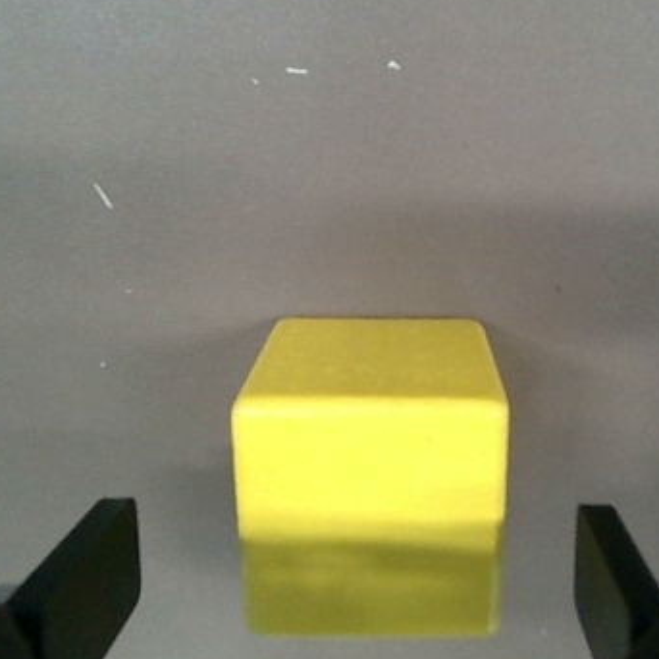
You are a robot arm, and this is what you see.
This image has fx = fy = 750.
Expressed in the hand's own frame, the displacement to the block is 0.1 in right, 0.9 in up and 1.1 in back.
